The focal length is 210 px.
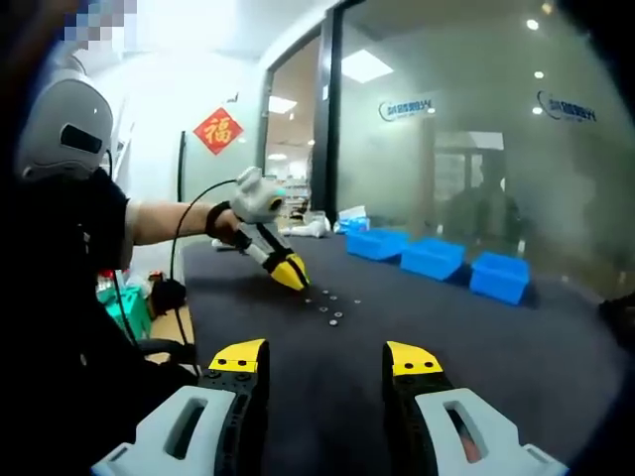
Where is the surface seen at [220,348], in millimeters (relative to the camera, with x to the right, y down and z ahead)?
(-109, 106, 175)

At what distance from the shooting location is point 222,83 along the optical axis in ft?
4.188

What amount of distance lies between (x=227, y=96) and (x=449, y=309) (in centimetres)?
205.1

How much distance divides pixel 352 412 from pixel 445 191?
0.677 metres

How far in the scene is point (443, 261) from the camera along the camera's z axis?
1.214 feet

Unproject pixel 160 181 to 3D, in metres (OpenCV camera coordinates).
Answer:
(-1.342, -0.504, 1.236)

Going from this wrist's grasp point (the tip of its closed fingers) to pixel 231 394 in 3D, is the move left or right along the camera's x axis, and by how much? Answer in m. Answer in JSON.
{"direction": "left", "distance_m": 0.046}

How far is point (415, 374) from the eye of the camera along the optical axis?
0.072 meters

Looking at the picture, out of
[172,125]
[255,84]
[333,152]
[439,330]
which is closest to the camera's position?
[439,330]

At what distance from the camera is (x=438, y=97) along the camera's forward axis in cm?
53.1

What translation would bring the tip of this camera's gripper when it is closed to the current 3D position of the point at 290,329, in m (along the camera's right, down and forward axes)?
(-0.054, 0.042, 0.097)

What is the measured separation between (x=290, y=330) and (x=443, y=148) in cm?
69.7

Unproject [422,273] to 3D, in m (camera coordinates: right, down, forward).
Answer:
(0.200, 0.061, 0.410)

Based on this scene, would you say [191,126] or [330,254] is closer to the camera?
[330,254]

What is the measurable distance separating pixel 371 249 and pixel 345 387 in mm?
394

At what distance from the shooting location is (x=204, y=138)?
1357 mm

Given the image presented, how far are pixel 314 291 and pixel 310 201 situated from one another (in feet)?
2.737

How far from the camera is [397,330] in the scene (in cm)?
22.6

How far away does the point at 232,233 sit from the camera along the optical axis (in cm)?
30.4

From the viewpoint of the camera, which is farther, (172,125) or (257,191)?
(172,125)

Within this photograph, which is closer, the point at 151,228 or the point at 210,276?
the point at 151,228

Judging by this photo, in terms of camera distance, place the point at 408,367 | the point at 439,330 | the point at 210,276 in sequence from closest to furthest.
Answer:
the point at 408,367 < the point at 439,330 < the point at 210,276

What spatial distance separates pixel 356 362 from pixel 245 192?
26.7 cm

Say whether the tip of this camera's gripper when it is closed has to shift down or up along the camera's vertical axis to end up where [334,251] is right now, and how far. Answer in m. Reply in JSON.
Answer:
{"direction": "up", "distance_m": 0.036}

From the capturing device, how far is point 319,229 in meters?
0.760

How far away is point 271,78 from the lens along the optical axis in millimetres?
1501

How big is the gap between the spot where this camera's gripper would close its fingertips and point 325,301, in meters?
0.173
